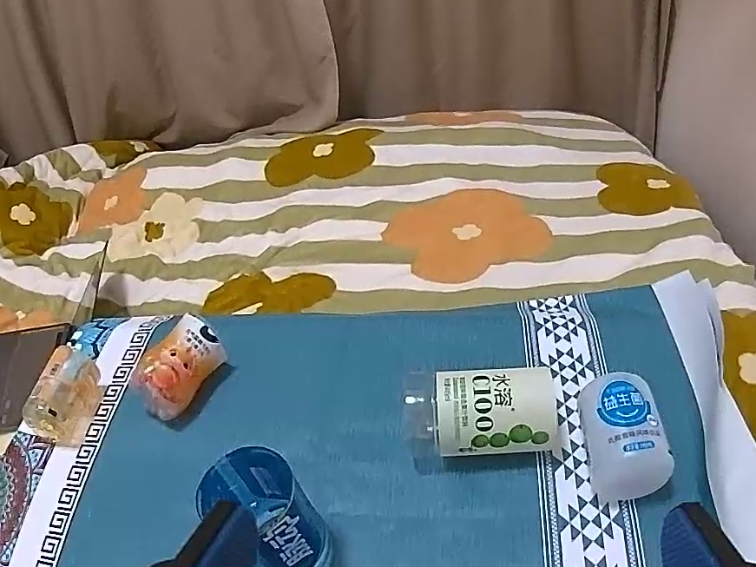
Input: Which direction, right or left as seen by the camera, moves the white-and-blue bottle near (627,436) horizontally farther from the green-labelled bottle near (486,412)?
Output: right
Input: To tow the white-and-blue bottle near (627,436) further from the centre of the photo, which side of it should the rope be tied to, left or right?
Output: right
